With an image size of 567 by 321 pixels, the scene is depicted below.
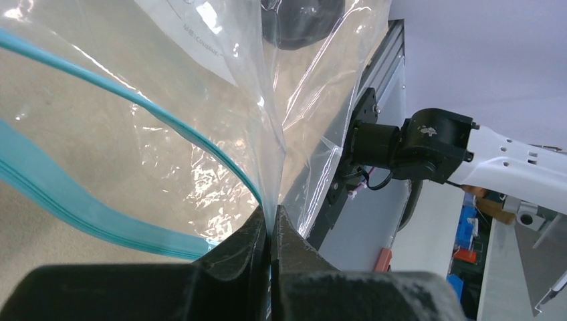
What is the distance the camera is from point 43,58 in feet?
0.43

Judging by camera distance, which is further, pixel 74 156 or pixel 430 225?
pixel 430 225

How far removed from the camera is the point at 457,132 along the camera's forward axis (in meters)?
0.35

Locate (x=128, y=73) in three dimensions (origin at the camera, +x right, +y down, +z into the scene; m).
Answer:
(-0.091, -0.050, 0.164)

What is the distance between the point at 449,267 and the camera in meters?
2.40

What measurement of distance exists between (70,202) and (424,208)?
111.71 inches

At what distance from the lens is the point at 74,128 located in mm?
145

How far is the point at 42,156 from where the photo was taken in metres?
0.14

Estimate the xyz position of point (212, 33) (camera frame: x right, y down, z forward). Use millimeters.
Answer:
(-53, -90, 202)

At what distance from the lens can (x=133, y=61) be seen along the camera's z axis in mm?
165

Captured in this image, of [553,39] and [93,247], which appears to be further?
[553,39]

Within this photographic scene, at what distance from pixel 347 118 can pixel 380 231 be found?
1.335 ft

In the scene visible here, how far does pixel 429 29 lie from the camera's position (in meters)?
0.55

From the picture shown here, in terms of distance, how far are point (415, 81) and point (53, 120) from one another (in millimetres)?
659

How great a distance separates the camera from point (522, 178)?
1.031ft

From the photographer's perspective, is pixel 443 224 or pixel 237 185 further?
pixel 443 224

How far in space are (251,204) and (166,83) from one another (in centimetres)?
12.9
